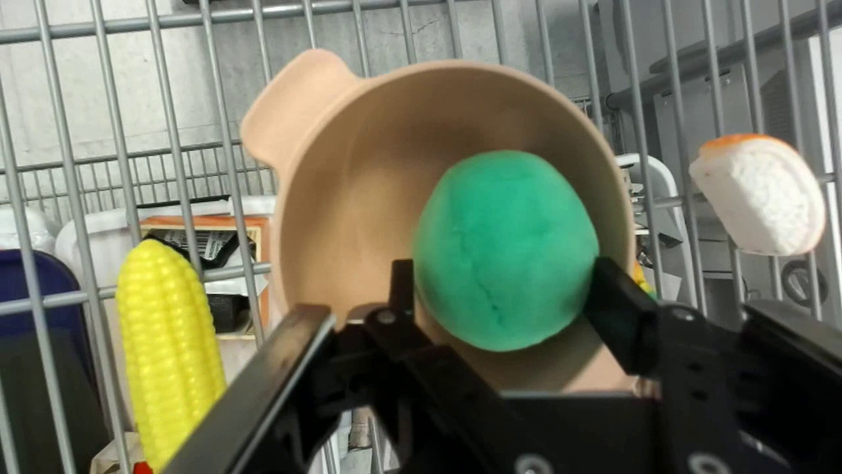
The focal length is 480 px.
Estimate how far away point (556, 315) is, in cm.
15.6
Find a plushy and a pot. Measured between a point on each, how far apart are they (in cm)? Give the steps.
Plushy: at (506, 230), depth ≈ 15.1 cm
Pot: at (348, 178), depth ≈ 19.1 cm
Gap in the image plane ≈ 5.9 cm
Depth gap = 19.1 − 15.1 = 4.0 cm
Straight-line distance = √(gap in the image plane² + depth gap²) = √(5.9² + 4.0²) = 7.1 cm
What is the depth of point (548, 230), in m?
0.151
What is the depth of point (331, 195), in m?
0.188
